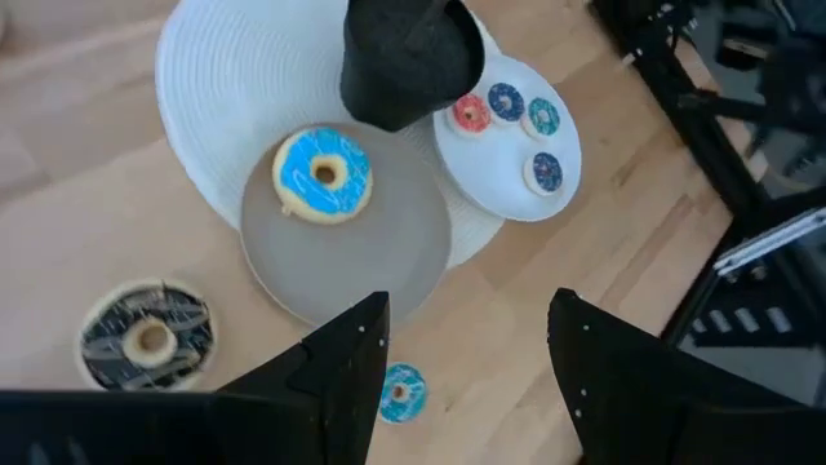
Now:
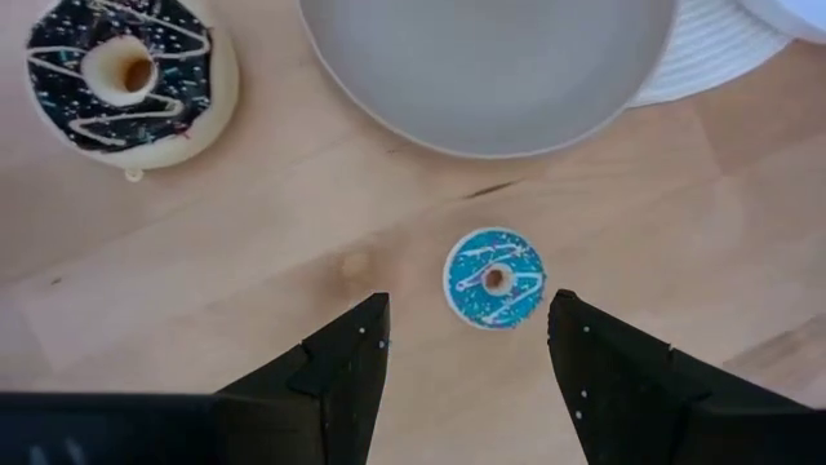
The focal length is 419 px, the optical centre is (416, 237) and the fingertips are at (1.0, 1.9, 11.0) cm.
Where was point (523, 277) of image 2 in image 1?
[414, 386]
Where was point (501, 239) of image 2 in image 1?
[397, 370]
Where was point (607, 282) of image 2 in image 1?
[459, 371]
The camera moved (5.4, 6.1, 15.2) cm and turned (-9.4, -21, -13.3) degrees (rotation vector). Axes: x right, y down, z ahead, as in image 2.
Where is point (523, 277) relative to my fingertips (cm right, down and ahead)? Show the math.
Same point in image 1: (414, 386)
Lens distortion: small
Without the rotation = (414, 386) rotated by (9.4, 21, 13.3) degrees = (542, 331)
Parallax in y = 331 - 277 = 54 px
Pixels from centre = 331 - 237 = 94 px
Depth = (focal length × move down - pixels from centre × move ahead) / parallax = (419 × 6.1 - 94 × 15.2) / 54 = (2555.9 - 1428.8) / 54 = 1127.1 / 54 = 20.9 cm
Right of the camera = (x - centre x) × depth / focal length = (523 - 416) × 20.9 / 419 = 5.3 cm
Down from the camera = (y - centre y) × depth / focal length = (277 - 237) × 20.9 / 419 = 2.0 cm
Offset = (right, down, depth) - fingertips = (5.3, 2.0, 20.9) - (1.0, 1.9, 11.0) = (4.3, 0.1, 9.9) cm
Between the fingers? no
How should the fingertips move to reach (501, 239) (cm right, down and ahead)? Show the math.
Same point in image 1: (397, 370)
Lens distortion: small
Without the rotation = (397, 370) rotated by (9.4, 21, 13.3) degrees = (529, 311)
Parallax in y = 311 - 239 = 72 px
Pixels from centre = 311 - 237 = 74 px
Depth = (focal length × move down - pixels from centre × move ahead) / parallax = (419 × 6.1 - 74 × 15.2) / 72 = (2555.9 - 1124.8) / 72 = 1431.1 / 72 = 19.9 cm
Right of the camera = (x - centre x) × depth / focal length = (501 - 416) × 19.9 / 419 = 4.0 cm
Down from the camera = (y - centre y) × depth / focal length = (239 - 237) × 19.9 / 419 = 0.1 cm
Offset = (right, down, depth) - fingertips = (4.0, 0.1, 19.9) - (1.0, 1.9, 11.0) = (3.0, -1.8, 8.9) cm
Between the fingers? no
